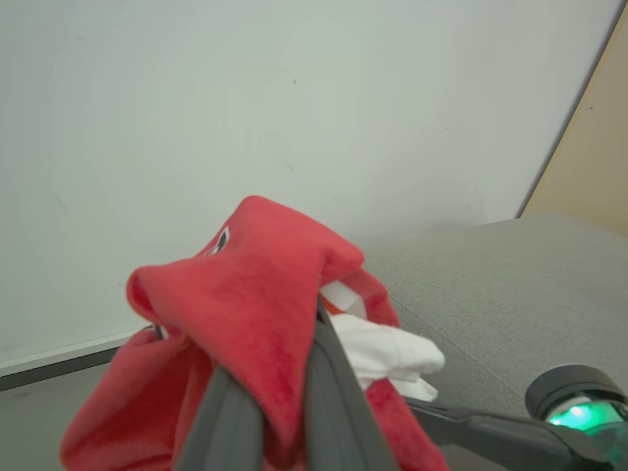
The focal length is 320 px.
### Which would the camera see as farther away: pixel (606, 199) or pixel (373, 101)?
pixel (606, 199)

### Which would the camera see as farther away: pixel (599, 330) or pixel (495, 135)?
pixel (495, 135)

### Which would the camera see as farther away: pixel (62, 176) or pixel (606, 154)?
pixel (606, 154)

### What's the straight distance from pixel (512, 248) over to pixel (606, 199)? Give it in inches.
36.4 inches

